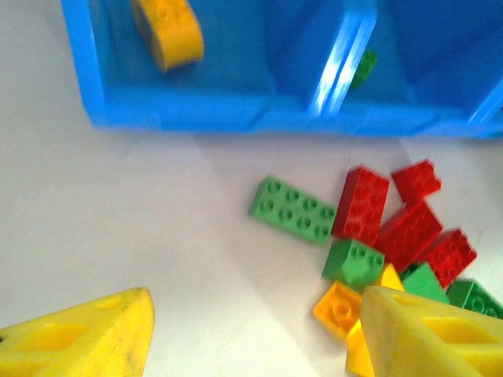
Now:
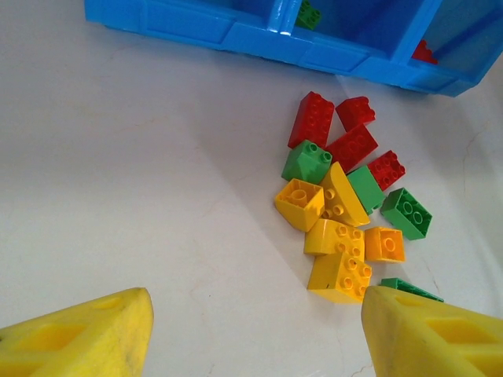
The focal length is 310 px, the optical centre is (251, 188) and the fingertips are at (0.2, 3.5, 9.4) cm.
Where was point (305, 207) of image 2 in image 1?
[348, 333]
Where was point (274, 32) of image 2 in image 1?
[316, 117]
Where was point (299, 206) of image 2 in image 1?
[342, 330]
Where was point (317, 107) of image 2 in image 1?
[367, 189]
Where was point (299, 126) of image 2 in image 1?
[345, 213]
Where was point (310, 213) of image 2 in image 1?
[355, 337]
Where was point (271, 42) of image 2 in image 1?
[313, 123]
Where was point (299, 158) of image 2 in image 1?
[344, 263]
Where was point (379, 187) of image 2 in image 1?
[441, 286]
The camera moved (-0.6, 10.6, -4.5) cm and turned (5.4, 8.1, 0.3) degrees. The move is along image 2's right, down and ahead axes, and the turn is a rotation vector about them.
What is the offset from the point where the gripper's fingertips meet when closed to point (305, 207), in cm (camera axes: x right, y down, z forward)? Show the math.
Match in image 1: (348, 333)
Lens distortion: small
With the camera's turn undone = (348, 333) rotated by (-5.4, -8.1, -0.3) degrees = (306, 364)
Parallax in y = 364 - 207 = 157 px
Pixels from centre = 364 - 188 = 176 px
Depth = (focal length * move down - pixels from centre * move ahead) / parallax = (310 * 10.6 - 176 * (-4.5)) / 157 = (3286 - (-792)) / 157 = 4078 / 157 = 26.0 cm
Right of the camera = (x - centre x) * depth / focal length = (305 - 251) * 26.0 / 310 = 4.5 cm
Down from the camera = (y - centre y) * depth / focal length = (207 - 188) * 26.0 / 310 = 1.6 cm
From the fingertips = (right, down, depth) - fingertips = (4.5, 1.6, 26.0) - (0.2, 3.5, 9.4) = (4.3, -1.9, 16.6) cm
Between the fingers? no
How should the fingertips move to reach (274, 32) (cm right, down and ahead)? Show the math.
Match in image 1: (316, 117)
Lens distortion: small
With the camera's turn undone = (316, 117) rotated by (-5.4, -8.1, -0.3) degrees = (270, 148)
Parallax in y = 148 - 32 = 116 px
Pixels from centre = 148 - 188 = -40 px
Depth = (focal length * move down - pixels from centre * move ahead) / parallax = (310 * 10.6 - (-40) * (-4.5)) / 116 = (3286 - 180) / 116 = 3106 / 116 = 26.8 cm
Right of the camera = (x - centre x) * depth / focal length = (274 - 251) * 26.8 / 310 = 2.0 cm
Down from the camera = (y - centre y) * depth / focal length = (32 - 188) * 26.8 / 310 = -13.5 cm
From the fingertips = (right, down, depth) - fingertips = (2.0, -13.5, 26.8) - (0.2, 3.5, 9.4) = (1.8, -17.0, 17.4) cm
Between the fingers? no
